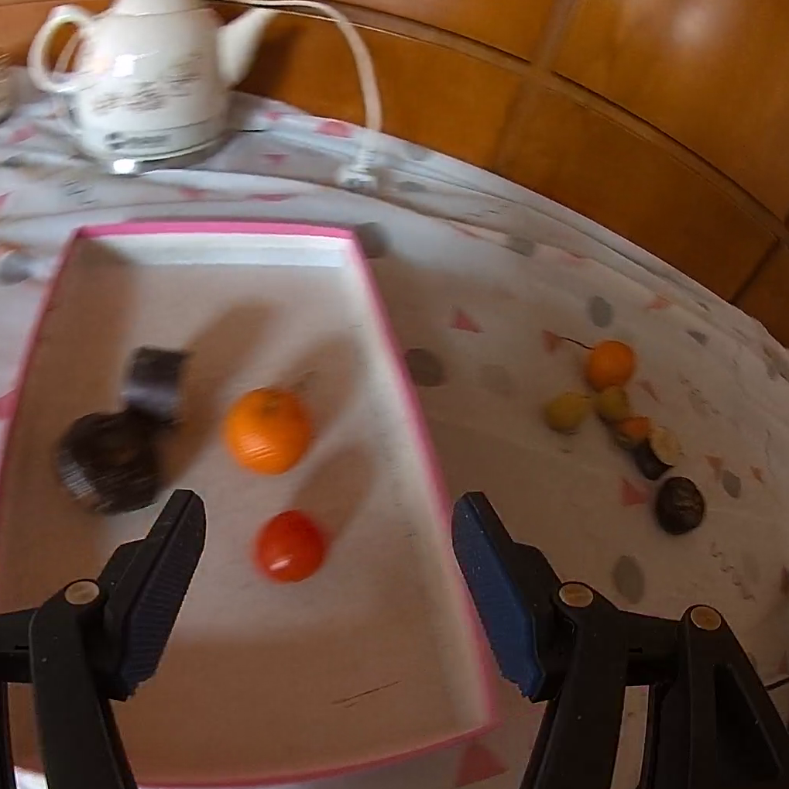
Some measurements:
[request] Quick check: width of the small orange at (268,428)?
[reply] approx. 3.7 cm
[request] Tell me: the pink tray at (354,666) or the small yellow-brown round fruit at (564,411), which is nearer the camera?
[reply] the pink tray
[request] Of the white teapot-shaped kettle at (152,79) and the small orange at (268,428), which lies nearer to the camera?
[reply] the small orange
